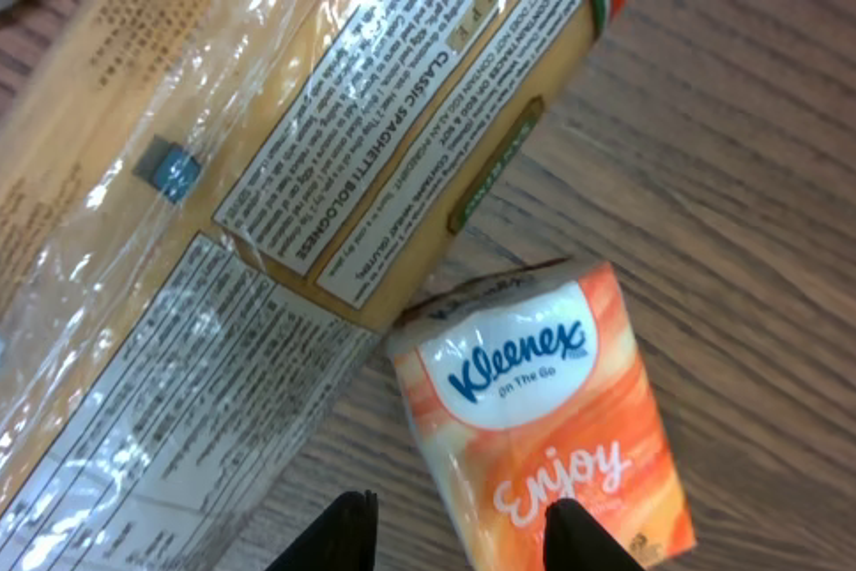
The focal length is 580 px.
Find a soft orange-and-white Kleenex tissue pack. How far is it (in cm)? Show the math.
Position in the image: (513, 352)
Endpoints: (433, 477), (656, 406)
Size in pixels = √((656 − 433)² + (477 − 406)²) = 234 px
Actual size ≈ 5.0 cm
Distance = focal length × actual size / size in pixels = 580 × 5.0 / 234 = 12.4 cm
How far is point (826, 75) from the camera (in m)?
0.151
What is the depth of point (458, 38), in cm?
10.1
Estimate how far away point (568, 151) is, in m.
0.143
